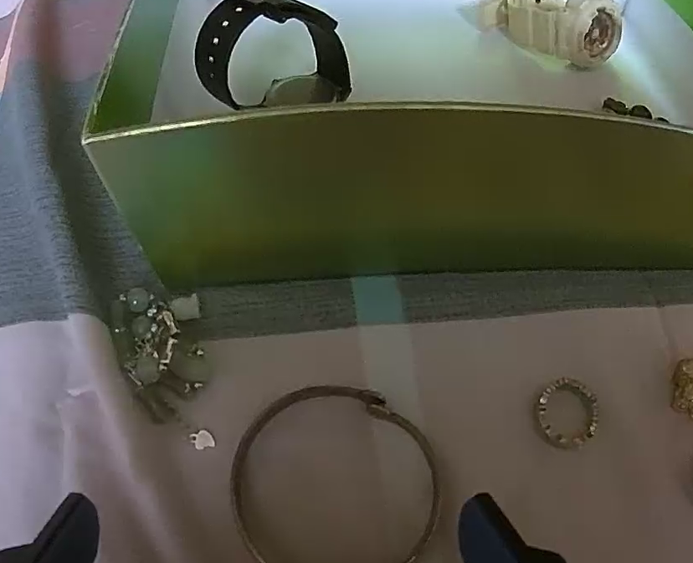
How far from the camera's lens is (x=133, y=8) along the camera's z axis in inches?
5.37

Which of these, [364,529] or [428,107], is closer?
[428,107]

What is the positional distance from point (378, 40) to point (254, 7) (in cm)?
10.7

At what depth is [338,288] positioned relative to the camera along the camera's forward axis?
167 millimetres

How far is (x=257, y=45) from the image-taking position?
0.779ft

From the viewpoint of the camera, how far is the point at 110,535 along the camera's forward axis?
0.392 ft

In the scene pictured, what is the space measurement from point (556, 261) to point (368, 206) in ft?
0.24

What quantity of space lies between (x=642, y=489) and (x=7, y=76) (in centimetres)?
35.4

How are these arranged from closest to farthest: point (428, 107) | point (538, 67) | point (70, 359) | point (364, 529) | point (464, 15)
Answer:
point (428, 107), point (364, 529), point (70, 359), point (538, 67), point (464, 15)

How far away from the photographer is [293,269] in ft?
0.53

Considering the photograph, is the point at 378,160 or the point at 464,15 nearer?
the point at 378,160

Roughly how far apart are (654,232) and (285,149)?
126 millimetres

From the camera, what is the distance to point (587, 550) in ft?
0.41

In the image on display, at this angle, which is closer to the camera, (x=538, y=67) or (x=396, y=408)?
(x=396, y=408)

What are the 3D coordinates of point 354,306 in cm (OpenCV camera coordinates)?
(0.3, 0.8, 16.4)

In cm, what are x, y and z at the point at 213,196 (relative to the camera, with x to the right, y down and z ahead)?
(-3.3, -2.2, 12.7)

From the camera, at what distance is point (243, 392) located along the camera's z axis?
0.486 ft

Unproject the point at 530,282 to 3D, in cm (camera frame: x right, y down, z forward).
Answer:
(6.3, -0.1, 17.0)

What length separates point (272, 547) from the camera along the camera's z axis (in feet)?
0.41

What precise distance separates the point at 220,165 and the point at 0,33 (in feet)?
1.00

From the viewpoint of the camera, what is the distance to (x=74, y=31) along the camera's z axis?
0.26 meters

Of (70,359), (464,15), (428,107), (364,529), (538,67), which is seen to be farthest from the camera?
(464,15)

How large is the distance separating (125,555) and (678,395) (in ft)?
0.61
